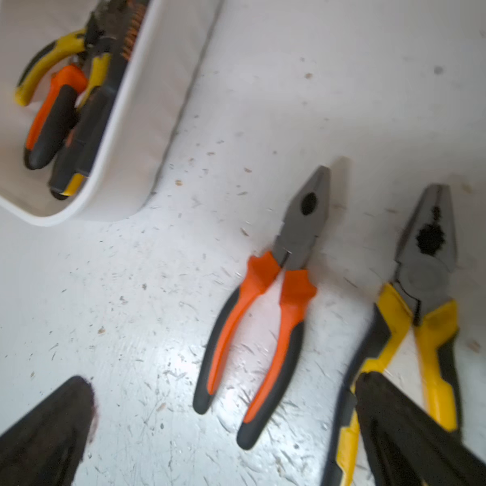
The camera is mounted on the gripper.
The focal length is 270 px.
### If an object sitting exactly at the photo's centre swapped places with the storage box at (31, 22), which way would the storage box at (31, 22) move, left or right?
right

### Suppose the picture is rotated 270 degrees counterclockwise. Is the storage box at (31, 22) then in the bottom or top half?
top

